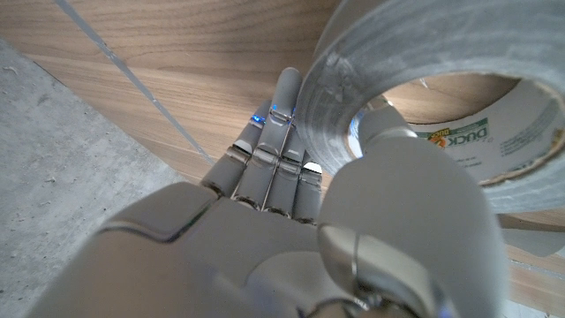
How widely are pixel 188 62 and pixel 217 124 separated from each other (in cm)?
8.3

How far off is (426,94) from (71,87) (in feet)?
1.578

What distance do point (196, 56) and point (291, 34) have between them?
9.1cm

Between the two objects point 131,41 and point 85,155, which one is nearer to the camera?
point 131,41

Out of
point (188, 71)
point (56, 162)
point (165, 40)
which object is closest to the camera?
point (165, 40)

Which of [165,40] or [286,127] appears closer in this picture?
[286,127]

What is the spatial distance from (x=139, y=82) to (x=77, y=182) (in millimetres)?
293

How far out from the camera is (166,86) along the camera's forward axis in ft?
0.715

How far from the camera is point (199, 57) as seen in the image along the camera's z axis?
0.164 metres

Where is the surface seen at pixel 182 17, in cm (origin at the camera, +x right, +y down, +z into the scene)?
(-7.3, -9.7, 13.8)

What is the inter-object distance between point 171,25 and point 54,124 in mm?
350

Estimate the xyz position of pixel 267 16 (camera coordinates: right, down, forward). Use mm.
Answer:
(-11, -82, 117)

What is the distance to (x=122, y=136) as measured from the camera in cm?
41.7

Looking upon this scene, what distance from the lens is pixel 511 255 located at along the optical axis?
260 millimetres

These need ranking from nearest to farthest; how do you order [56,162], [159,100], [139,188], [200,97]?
[200,97] < [159,100] < [56,162] < [139,188]

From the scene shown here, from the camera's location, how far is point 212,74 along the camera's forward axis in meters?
0.177

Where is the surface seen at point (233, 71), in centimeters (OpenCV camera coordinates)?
(-4.4, -7.3, 16.3)

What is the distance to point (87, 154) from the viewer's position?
37.5cm

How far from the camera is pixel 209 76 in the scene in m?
0.180

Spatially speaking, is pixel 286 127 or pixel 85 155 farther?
pixel 85 155

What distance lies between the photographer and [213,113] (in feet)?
0.763

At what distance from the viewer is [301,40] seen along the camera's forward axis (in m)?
0.122

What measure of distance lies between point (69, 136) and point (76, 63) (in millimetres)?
170
